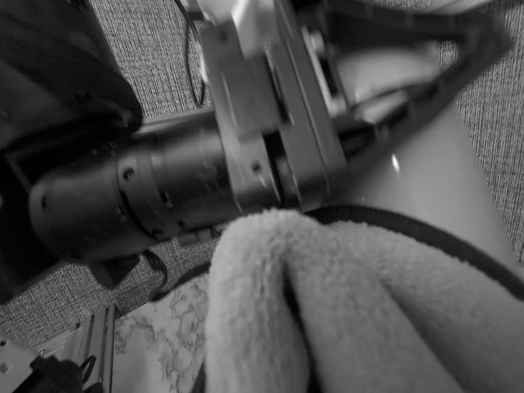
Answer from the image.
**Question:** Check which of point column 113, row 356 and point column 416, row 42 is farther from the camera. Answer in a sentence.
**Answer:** I'd go with point column 113, row 356.

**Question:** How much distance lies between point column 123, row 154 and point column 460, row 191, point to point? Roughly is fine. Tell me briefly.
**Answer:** About 13 cm, straight-line.

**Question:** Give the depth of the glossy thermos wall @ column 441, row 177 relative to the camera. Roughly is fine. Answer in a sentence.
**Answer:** The camera is 7 cm from the glossy thermos wall @ column 441, row 177.

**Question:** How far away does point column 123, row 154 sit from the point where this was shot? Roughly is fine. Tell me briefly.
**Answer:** Looks like 10 cm.

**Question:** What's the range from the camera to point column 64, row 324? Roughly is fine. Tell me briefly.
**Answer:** Estimated at 54 cm.

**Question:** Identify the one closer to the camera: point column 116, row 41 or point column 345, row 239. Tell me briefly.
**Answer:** point column 345, row 239

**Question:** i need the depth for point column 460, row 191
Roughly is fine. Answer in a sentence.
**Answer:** It's 7 cm away.

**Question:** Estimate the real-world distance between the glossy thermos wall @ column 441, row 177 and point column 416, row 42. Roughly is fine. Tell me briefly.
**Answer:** Somewhere around 4 cm.

